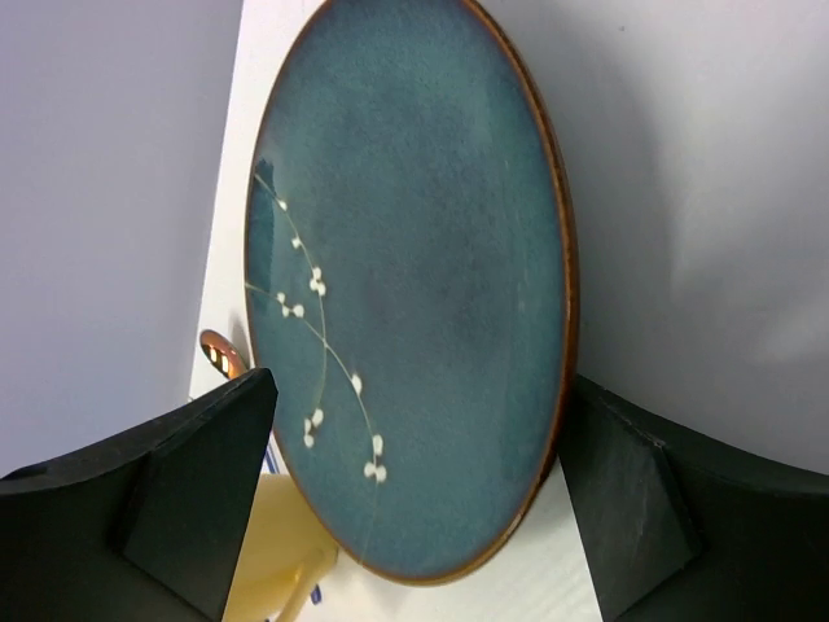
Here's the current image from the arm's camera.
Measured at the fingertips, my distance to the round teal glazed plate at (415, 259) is 5.5 cm.
